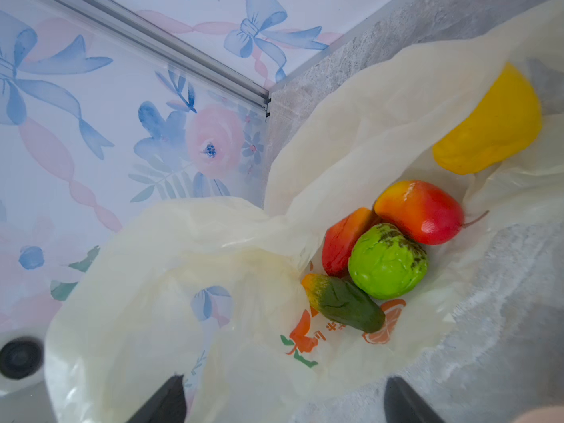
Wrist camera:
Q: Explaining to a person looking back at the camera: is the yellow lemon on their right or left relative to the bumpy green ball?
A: left
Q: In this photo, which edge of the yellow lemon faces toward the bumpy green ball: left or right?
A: left
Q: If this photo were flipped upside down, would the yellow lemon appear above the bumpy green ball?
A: no
